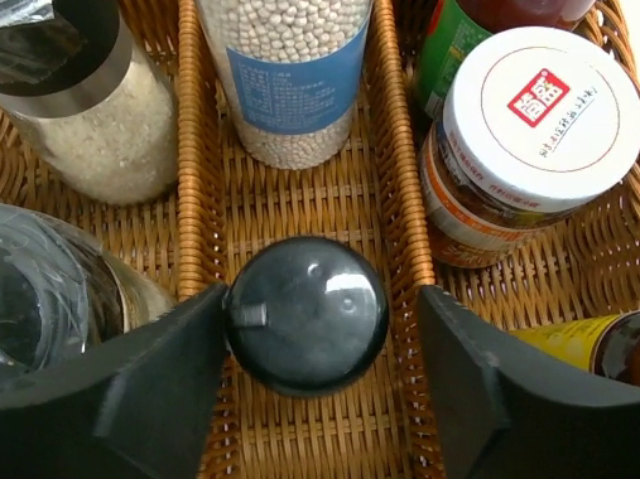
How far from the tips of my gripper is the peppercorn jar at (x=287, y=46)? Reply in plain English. Distance from the fingertips to the peppercorn jar at (x=287, y=46): 0.076 m.
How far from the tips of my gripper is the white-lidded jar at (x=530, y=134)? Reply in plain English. Distance from the fingertips to the white-lidded jar at (x=530, y=134): 0.081 m.
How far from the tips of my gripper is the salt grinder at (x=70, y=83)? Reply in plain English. Distance from the fingertips to the salt grinder at (x=70, y=83): 0.098 m.
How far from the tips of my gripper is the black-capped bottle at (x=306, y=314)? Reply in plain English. Distance from the fingertips to the black-capped bottle at (x=306, y=314): 0.031 m.
